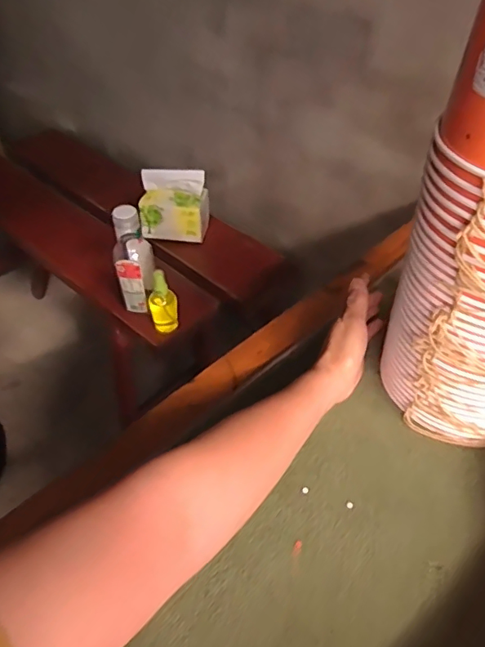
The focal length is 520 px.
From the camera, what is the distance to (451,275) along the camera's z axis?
1.301 ft

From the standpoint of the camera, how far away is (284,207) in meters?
1.236

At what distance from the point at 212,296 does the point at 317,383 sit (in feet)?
1.788

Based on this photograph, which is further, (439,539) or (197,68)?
(197,68)

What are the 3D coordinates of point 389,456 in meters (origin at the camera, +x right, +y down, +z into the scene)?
(0.139, 0.125, 0.486)

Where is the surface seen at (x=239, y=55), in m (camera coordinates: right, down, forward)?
(-0.006, -0.556, 1.073)

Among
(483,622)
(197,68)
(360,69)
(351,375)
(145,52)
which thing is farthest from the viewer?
(145,52)

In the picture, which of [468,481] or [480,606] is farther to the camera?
[468,481]

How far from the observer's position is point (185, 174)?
104.2 cm

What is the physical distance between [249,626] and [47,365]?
1.213m

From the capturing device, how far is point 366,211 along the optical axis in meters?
1.091

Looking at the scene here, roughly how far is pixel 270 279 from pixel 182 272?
0.587ft

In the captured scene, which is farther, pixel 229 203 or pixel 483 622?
pixel 229 203

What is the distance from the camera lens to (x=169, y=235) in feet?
3.597

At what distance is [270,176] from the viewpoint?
122.5 cm

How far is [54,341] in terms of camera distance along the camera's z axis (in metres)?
1.553

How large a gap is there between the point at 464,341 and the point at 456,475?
131 mm

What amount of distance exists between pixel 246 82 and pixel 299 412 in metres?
0.888

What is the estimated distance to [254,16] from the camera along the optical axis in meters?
0.985

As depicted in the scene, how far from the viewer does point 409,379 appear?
485 mm

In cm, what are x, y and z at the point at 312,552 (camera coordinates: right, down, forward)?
(5.7, 18.8, 42.5)

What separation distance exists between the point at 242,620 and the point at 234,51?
1.044 meters

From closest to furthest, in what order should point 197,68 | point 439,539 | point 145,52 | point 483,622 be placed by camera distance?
point 483,622, point 439,539, point 197,68, point 145,52
